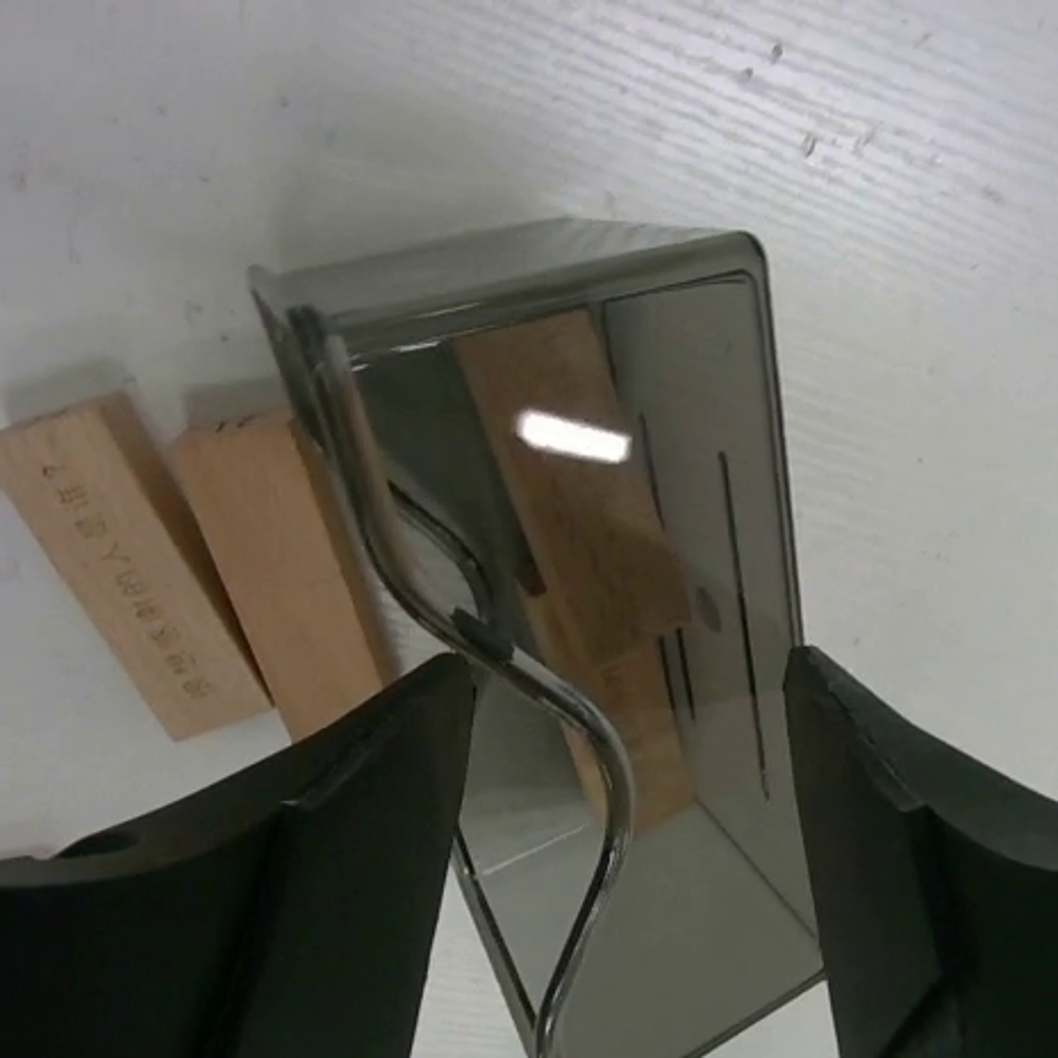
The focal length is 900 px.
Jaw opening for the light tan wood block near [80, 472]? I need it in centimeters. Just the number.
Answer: 2.6
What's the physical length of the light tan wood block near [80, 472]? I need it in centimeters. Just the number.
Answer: 7.4
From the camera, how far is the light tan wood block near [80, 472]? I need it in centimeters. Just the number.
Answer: 17.3
